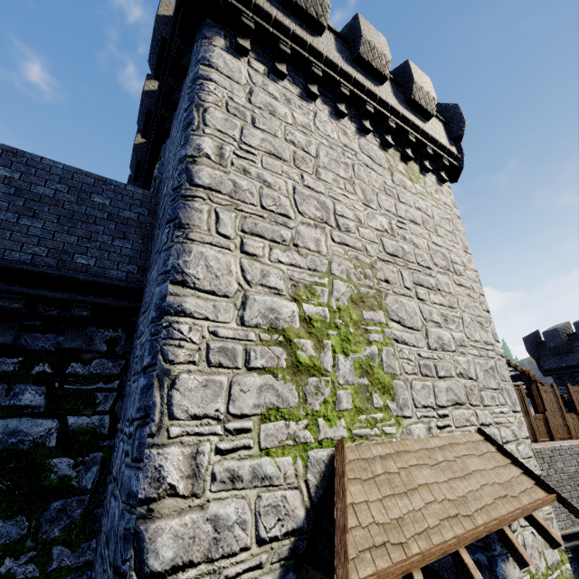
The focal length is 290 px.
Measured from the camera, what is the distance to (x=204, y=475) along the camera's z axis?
3.40 meters

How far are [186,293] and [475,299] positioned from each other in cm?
861

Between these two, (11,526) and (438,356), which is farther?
(438,356)

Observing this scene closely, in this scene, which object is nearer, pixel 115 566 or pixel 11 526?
pixel 115 566

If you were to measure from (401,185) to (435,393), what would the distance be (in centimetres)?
603

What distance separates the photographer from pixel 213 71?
5.98 m

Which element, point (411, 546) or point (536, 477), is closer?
point (411, 546)

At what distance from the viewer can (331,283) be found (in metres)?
5.69

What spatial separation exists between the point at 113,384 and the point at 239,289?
348 centimetres

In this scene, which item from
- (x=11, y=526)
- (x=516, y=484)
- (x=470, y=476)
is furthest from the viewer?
(x=516, y=484)

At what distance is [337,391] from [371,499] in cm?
151

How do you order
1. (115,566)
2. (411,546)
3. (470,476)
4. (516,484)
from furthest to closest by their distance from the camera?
(516,484) → (470,476) → (411,546) → (115,566)

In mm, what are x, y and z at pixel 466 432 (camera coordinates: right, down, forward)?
(3885, 3150, 6359)

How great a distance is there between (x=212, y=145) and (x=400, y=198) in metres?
5.69

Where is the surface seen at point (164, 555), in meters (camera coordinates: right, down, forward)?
(-1.28, 2.72, 2.97)

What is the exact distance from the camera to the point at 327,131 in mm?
7605

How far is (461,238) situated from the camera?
995cm

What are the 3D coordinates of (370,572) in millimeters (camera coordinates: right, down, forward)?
(919, 3210, 3287)

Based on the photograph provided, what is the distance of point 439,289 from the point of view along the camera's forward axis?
791cm

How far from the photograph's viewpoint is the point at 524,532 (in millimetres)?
6254

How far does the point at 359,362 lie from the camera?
17.6 ft

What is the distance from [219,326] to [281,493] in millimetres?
2362

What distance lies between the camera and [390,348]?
596 centimetres
